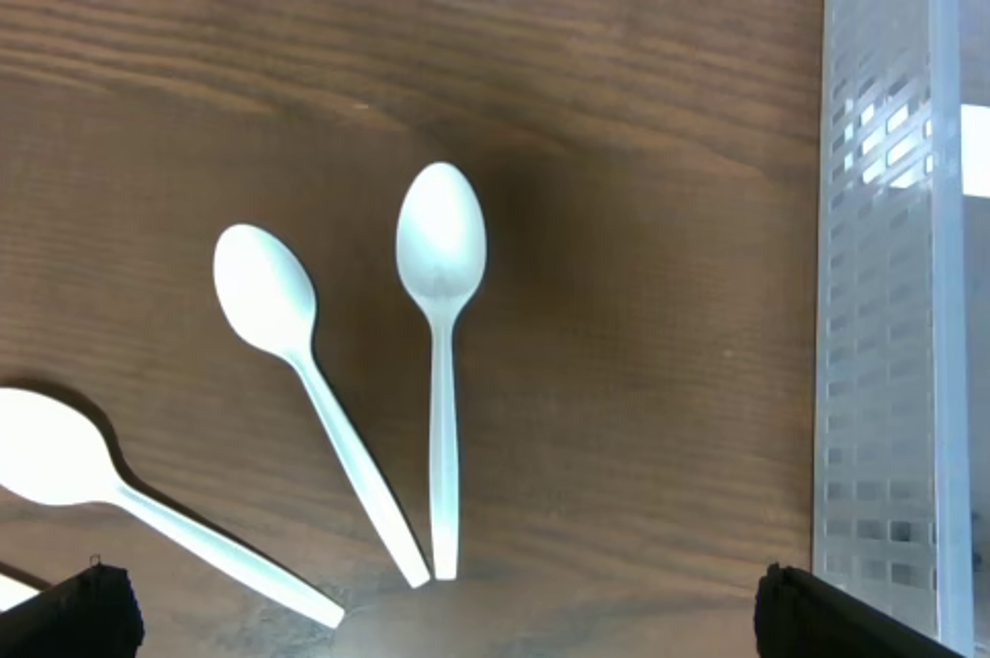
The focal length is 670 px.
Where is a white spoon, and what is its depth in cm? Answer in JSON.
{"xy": [440, 223], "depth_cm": 27.8}
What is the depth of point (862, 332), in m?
0.248
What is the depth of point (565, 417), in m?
0.273
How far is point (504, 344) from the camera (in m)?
0.278
